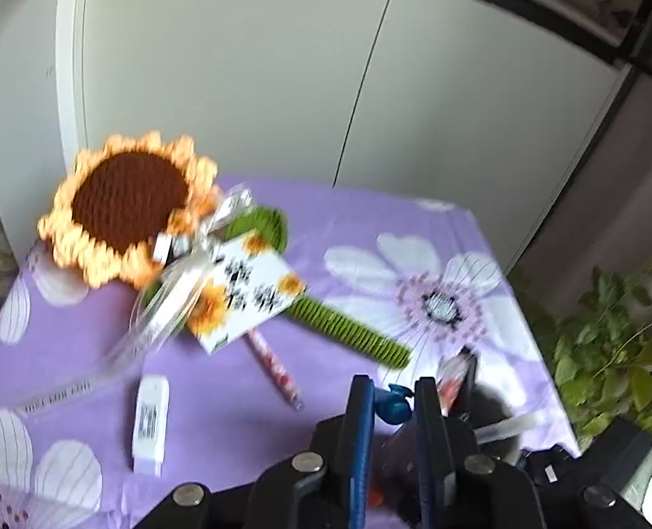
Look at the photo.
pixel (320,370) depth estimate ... 33 cm
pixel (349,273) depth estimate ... 42 cm
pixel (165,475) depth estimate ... 24 cm
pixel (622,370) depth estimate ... 54 cm
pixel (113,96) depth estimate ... 59 cm
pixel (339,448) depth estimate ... 8 cm
